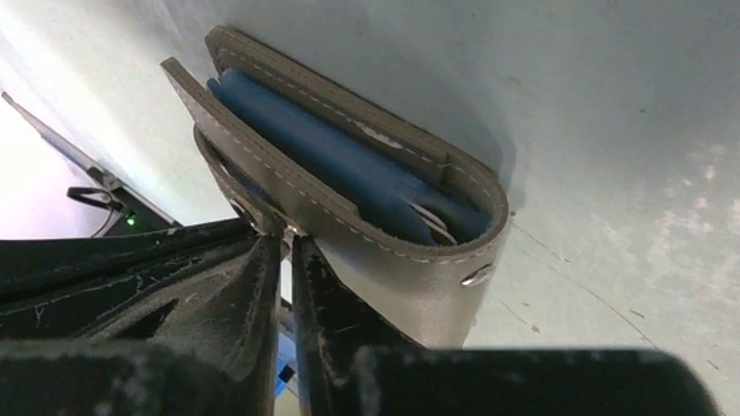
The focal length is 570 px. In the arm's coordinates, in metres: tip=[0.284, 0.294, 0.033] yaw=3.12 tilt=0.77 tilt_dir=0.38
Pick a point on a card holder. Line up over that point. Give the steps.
Card holder: pixel (421, 280)
Where the gripper would land: (332, 193)
Offset right in the image ~ 0.032 m
Offset up in the image ~ 0.049 m, ignoring height (the point only appears below the landing spot because of the viewpoint)
Image right, in the arm's axes = (cos(yaw), sin(yaw)) = (cos(3.12), sin(3.12)) = (-1.000, 0.022)
Image up, in the arm's axes = (-sin(yaw), cos(yaw)) = (-0.022, -1.000)
Move = offset right * image right + offset up * image up = 0.032 * (-1.000, 0.022) + 0.049 * (-0.022, -1.000) = (-0.033, -0.048) m
Goal = tip + move = (0.284, 0.294) + (-0.033, -0.048) = (0.251, 0.246) m
Distance to move = sqrt((-0.033)**2 + (-0.048)**2) = 0.058 m
Lined up already (within 0.02 m)? 0.058 >= 0.02, so no
